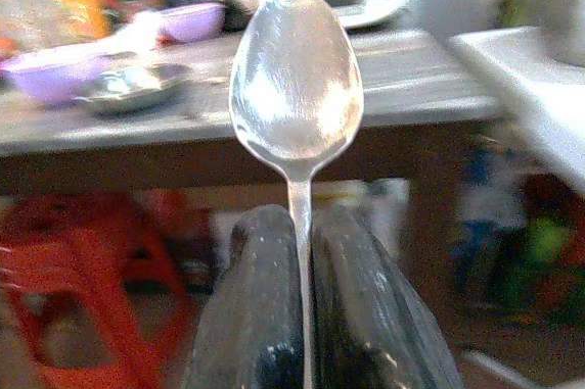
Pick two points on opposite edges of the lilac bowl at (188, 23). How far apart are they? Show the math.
True span: about 13.2 cm
Edge pixels: (163, 27), (223, 18)
Span in the image = sqrt((223 - 163)^2 + (27 - 18)^2) = 61 px
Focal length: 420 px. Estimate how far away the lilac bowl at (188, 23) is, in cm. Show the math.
Distance from the camera = focal length * true span / span in the image = 420 * 13.2 / 61 = 90.9 cm
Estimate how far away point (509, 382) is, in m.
0.902
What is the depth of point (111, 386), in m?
0.951
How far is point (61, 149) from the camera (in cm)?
50.3
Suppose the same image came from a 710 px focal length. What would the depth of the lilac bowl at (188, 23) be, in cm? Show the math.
Distance from the camera = focal length * true span / span in the image = 710 * 13.2 / 61 = 153.6 cm
